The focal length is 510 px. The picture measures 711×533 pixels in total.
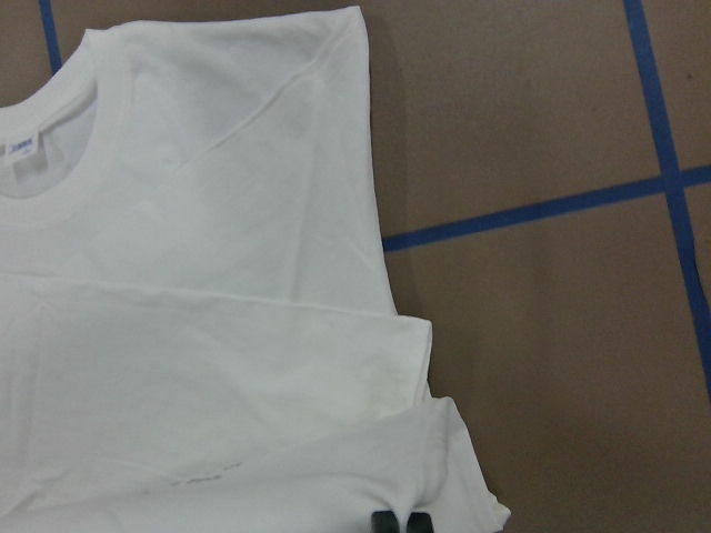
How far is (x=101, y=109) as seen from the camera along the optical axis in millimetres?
384

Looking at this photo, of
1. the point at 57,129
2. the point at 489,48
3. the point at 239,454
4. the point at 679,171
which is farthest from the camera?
the point at 57,129

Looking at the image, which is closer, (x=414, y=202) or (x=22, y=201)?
(x=414, y=202)

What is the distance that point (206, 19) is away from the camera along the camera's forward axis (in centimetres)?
36.6

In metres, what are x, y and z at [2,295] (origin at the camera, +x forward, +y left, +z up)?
(0.403, 0.279, -0.024)

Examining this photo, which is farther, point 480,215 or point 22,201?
point 22,201

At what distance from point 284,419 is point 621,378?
0.694 feet

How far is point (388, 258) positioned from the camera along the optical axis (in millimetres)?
338

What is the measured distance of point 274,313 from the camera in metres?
0.347

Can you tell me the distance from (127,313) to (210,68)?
0.187 meters

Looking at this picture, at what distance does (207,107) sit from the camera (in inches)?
14.35

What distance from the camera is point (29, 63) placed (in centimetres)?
39.9

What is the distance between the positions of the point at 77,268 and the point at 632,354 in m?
0.389

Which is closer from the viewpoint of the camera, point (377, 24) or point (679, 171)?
point (679, 171)

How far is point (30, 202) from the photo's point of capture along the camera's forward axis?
0.397 metres

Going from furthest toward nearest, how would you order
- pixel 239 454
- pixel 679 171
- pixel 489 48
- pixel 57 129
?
pixel 57 129, pixel 239 454, pixel 489 48, pixel 679 171

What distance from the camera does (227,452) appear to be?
13.73 inches

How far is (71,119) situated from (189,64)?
0.105m

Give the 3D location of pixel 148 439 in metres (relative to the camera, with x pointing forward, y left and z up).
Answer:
(0.368, 0.149, -0.125)

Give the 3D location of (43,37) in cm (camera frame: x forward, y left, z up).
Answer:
(39.6, 24.2, 17.7)

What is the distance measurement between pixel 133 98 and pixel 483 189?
261 mm

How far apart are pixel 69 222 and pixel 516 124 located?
12.98 inches

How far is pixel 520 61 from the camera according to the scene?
1.046 feet
